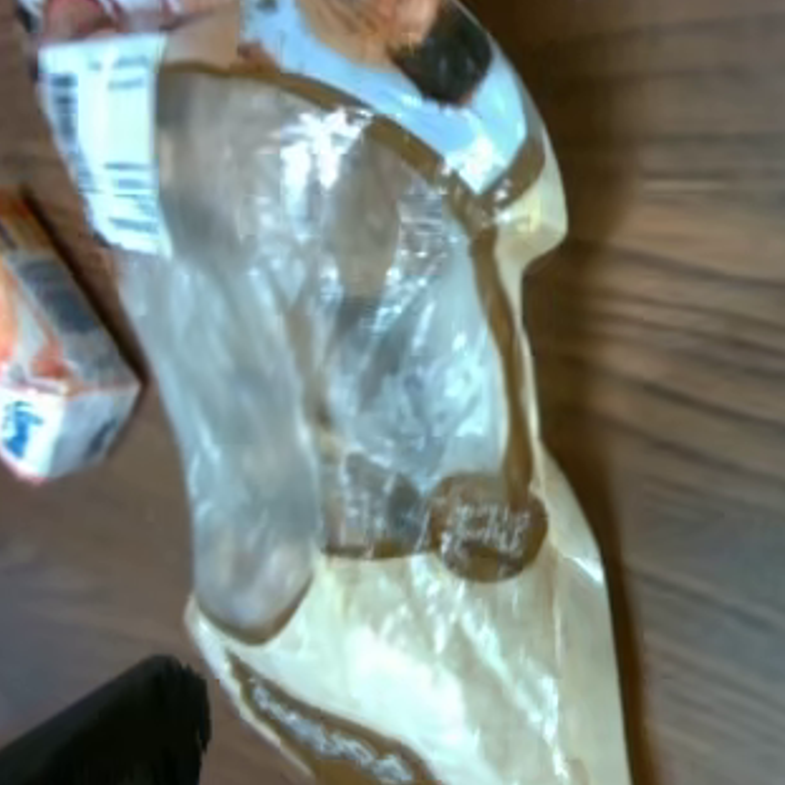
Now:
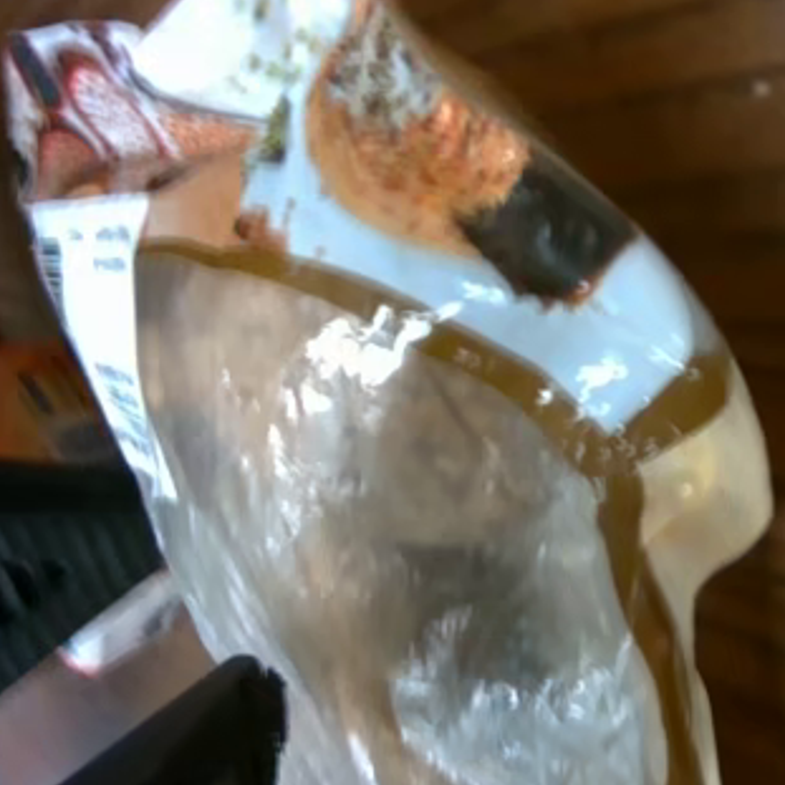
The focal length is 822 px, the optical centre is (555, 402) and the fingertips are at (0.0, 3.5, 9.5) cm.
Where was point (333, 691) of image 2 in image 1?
[287, 389]
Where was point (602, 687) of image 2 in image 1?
[467, 363]
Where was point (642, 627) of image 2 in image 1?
[493, 317]
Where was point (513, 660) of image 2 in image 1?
[411, 353]
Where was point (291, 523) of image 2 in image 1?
[268, 255]
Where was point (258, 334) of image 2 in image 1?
[253, 122]
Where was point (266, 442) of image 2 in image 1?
[253, 198]
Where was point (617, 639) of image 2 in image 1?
[477, 327]
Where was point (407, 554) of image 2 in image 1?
[344, 280]
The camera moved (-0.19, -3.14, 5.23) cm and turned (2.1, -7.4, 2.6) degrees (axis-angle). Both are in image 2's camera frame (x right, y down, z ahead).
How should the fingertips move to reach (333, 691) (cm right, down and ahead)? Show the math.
In image 1: (287, 389)
Lens distortion: small
Without the rotation = (287, 389) rotated by (-2.1, 7.4, -2.6) degrees = (401, 429)
Shift in y = 429 - 691 = -262 px
Pixels from centre = 429 - 402 = 27 px
Depth = (focal length * move down - pixels from centre * move ahead) / shift = (822 * (-3.14) - 27 * 5.23) / (-262) = (-2581.08 - 141.21) / (-262) = -2722.29 / (-262) = 10.4 cm
Right of the camera = (x - centre x) * depth / focal length = (333 - 555) * 10.4 / 822 = -2.8 cm
Down from the camera = (y - centre y) * depth / focal length = (691 - 402) * 10.4 / 822 = 3.7 cm
Offset = (right, down, depth) - fingertips = (-2.8, 3.7, 10.4) - (0.0, 3.5, 9.5) = (-2.8, 0.2, 0.9) cm
Between the fingers? maybe
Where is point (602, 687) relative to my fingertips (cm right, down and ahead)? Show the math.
In image 1: (467, 363)
Lens distortion: small
Without the rotation = (467, 363) rotated by (-2.1, 7.4, -2.6) degrees = (573, 395)
Shift in y = 395 - 687 = -292 px
Pixels from centre = 395 - 402 = -7 px
Depth = (focal length * move down - pixels from centre * move ahead) / shift = (822 * (-3.14) - (-7) * 5.23) / (-292) = (-2581.08 - (-36.61)) / (-292) = -2544.47 / (-292) = 8.7 cm
Right of the camera = (x - centre x) * depth / focal length = (602 - 555) * 8.7 / 822 = 0.5 cm
Down from the camera = (y - centre y) * depth / focal length = (687 - 402) * 8.7 / 822 = 3.0 cm
Offset = (right, down, depth) - fingertips = (0.5, 3.0, 8.7) - (0.0, 3.5, 9.5) = (0.5, -0.5, -0.8) cm
Between the fingers? yes
